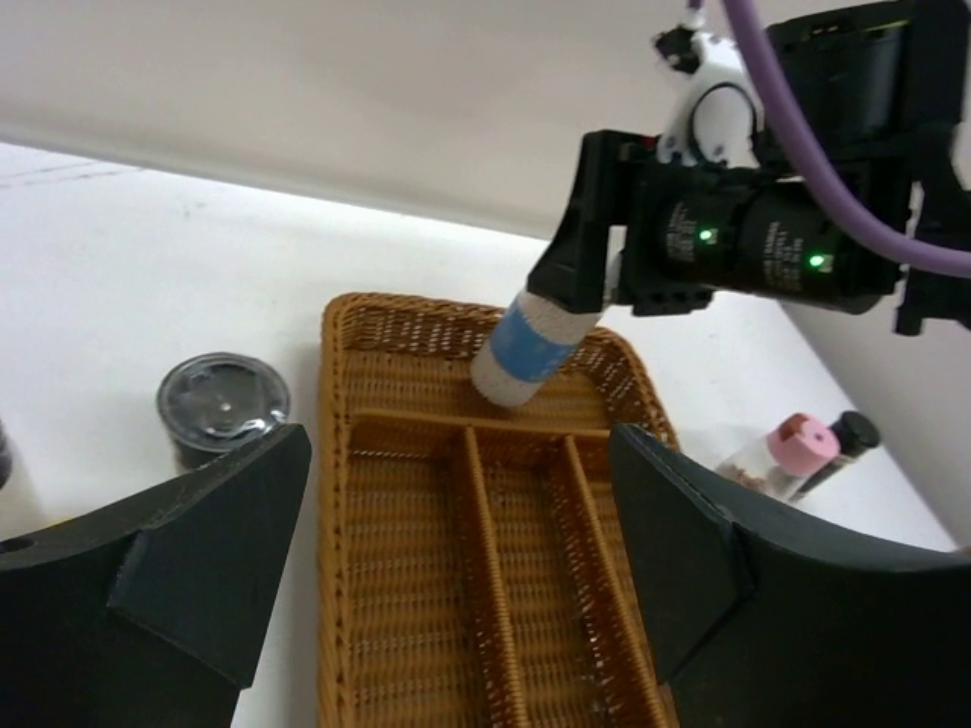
end effector tip to the brown wicker tray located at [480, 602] distance:
25.6 cm
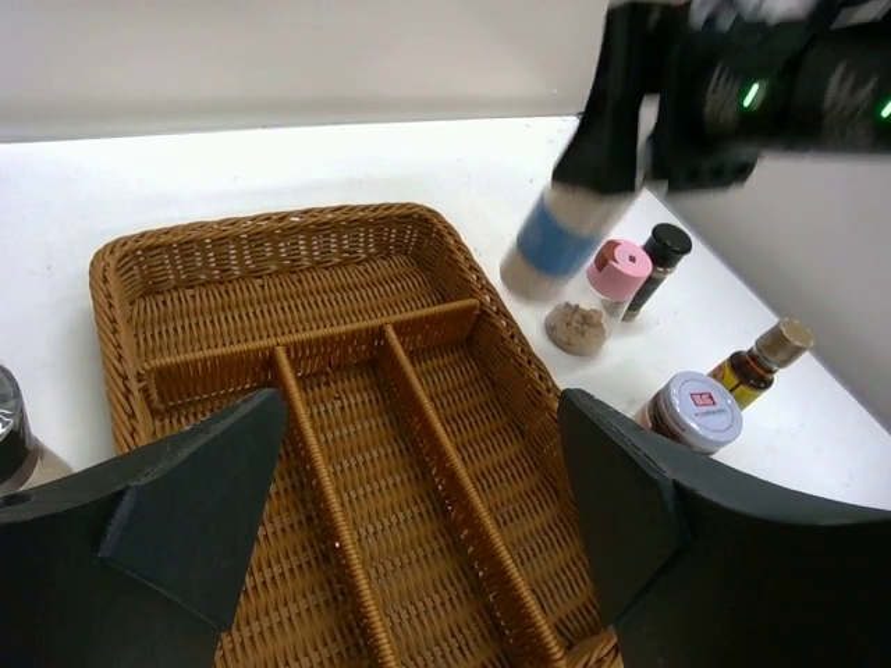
end effector tip to the brown wicker tray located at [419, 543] distance:
25.2 cm
